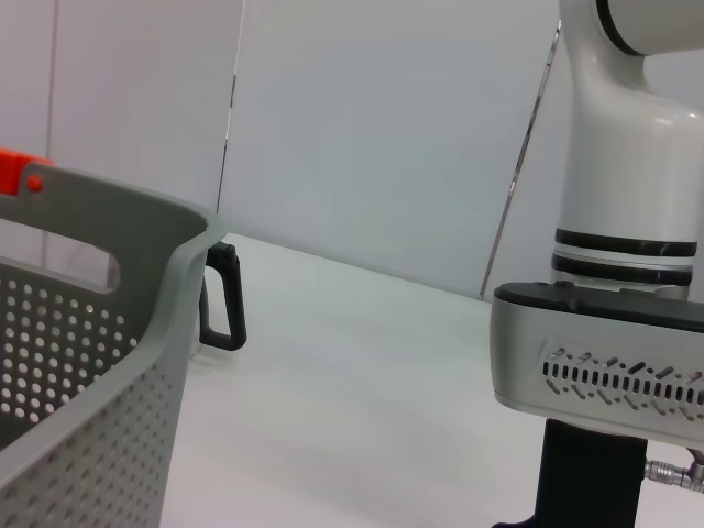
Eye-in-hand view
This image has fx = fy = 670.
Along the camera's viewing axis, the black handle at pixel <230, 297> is 55.3 cm out.
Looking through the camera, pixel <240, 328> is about 56.8 cm away.
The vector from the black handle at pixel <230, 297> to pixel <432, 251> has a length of 40.3 cm.
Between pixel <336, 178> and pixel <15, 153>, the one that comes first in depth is pixel <15, 153>.
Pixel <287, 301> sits 74.7 cm from the camera.
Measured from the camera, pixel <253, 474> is 45.7 cm away.
